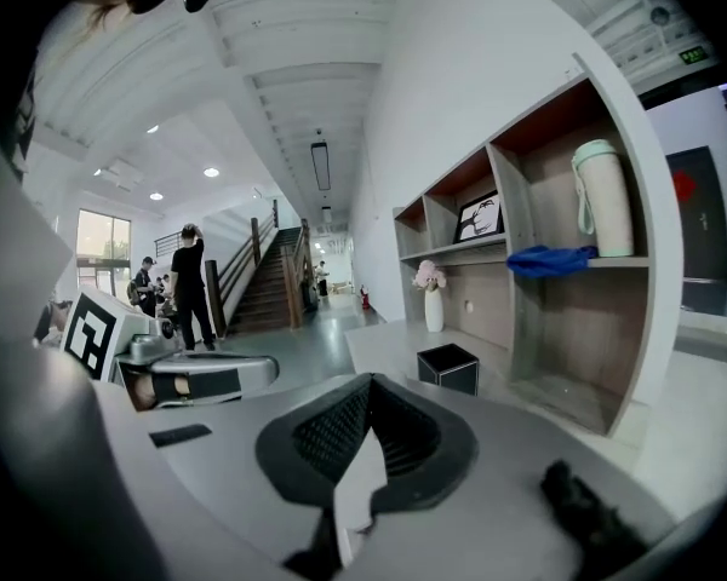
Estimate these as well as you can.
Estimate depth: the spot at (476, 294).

About 22.8 inches from the camera.

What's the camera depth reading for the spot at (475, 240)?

Roughly 15.3 inches from the viewpoint.

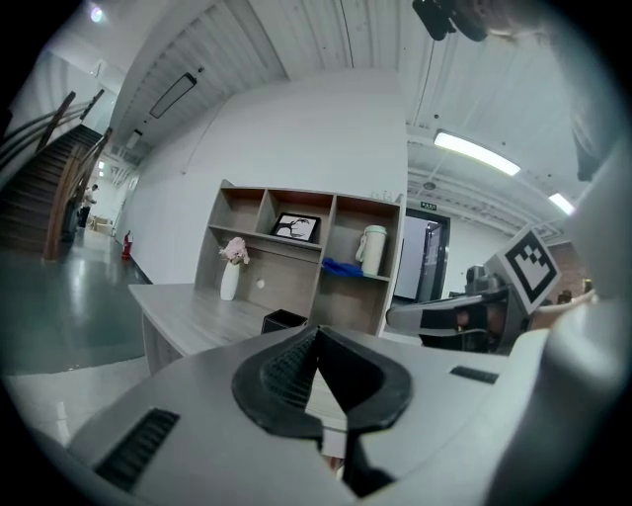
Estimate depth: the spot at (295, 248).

About 26.6 inches from the camera.

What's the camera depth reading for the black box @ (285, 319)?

Roughly 15.6 inches from the viewpoint.

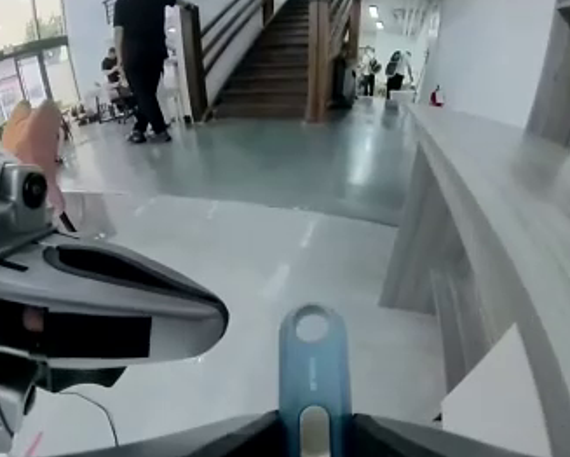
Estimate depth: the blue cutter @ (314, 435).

About 3.2 inches from the camera.

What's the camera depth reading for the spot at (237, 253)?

Roughly 49.5 inches from the viewpoint.

